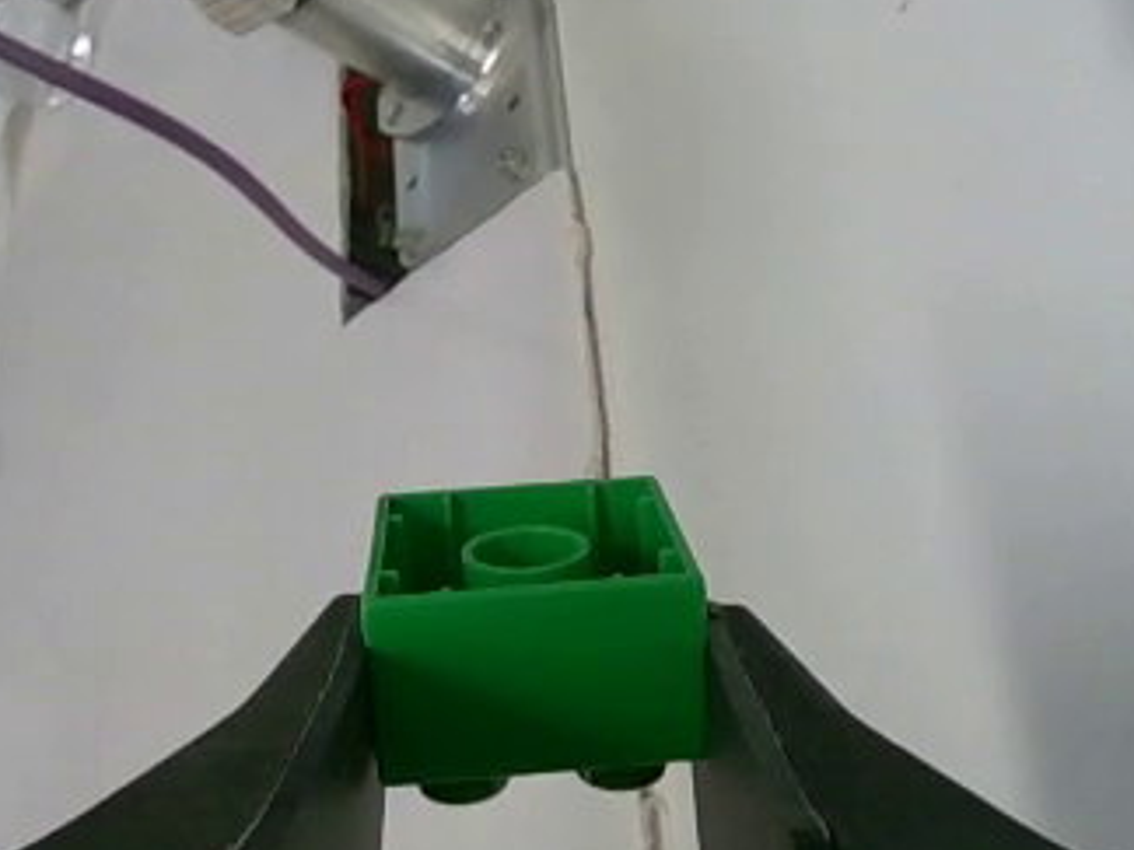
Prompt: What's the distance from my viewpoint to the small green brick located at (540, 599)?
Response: Somewhere near 12.7cm.

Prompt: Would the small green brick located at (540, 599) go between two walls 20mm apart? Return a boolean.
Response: false

